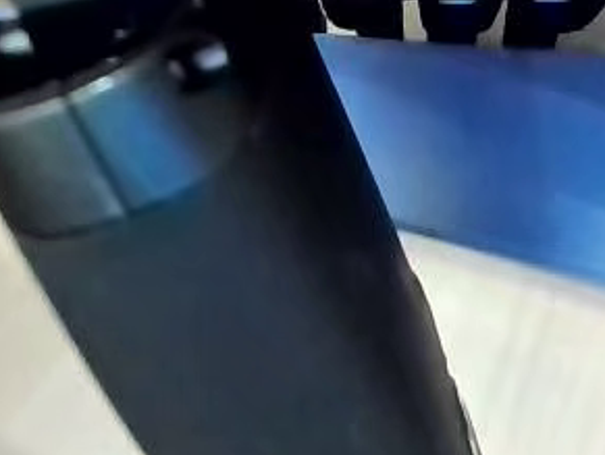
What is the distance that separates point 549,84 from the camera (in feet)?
0.304

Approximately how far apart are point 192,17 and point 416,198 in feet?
0.191

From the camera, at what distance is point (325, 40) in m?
0.110

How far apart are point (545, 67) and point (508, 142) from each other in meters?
0.013

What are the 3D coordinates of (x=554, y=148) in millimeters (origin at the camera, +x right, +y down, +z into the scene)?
(38, -12, 91)

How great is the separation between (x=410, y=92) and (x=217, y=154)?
2.31 inches

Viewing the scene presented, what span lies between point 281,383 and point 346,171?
0.021 metres

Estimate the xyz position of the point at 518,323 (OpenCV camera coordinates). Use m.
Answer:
(0.112, 0.049, 0.325)

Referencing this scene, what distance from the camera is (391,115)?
0.104m

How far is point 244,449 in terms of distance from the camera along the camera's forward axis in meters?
0.069

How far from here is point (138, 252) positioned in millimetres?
56

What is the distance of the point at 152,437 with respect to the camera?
70 millimetres

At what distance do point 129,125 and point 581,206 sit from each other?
6.5 centimetres

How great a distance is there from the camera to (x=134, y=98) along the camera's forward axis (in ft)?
0.163

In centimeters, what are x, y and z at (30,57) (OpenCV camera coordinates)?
(-2.3, -1.5, 5.5)

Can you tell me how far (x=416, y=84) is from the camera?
0.103m

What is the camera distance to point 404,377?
7.0 cm
